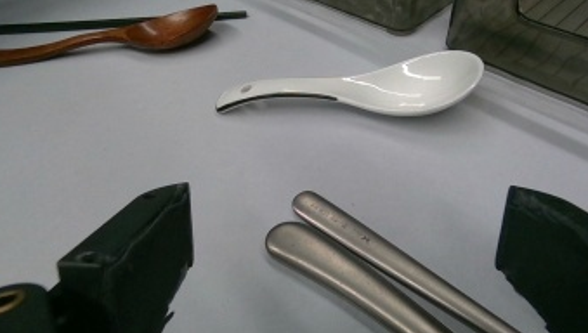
point (321, 309) observed depth: 13.0 cm
depth margin point (118, 7) over point (176, 14): 6.2 cm
distance point (321, 309) to point (347, 233): 3.0 cm
range to point (25, 25): 31.3 cm
viewer distance to point (347, 233): 14.4 cm
distance from point (25, 25) to point (118, 7): 7.6 cm
